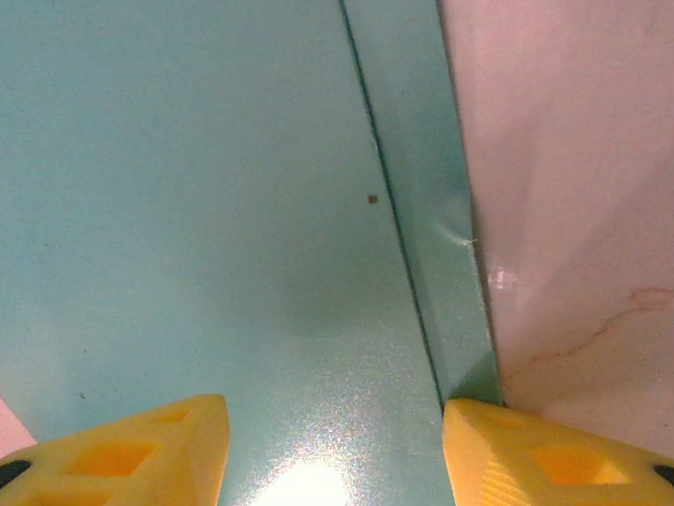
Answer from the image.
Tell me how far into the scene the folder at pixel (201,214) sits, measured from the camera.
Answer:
Approximately 97 millimeters.
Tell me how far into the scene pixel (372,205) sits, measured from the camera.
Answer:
Approximately 74 millimeters.
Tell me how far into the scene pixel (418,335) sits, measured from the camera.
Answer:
Approximately 84 millimeters.
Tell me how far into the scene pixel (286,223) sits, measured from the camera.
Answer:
Approximately 86 millimeters.
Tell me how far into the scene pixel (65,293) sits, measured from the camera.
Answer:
Approximately 156 millimeters.
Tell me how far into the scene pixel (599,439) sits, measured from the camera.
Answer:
Approximately 71 millimeters.
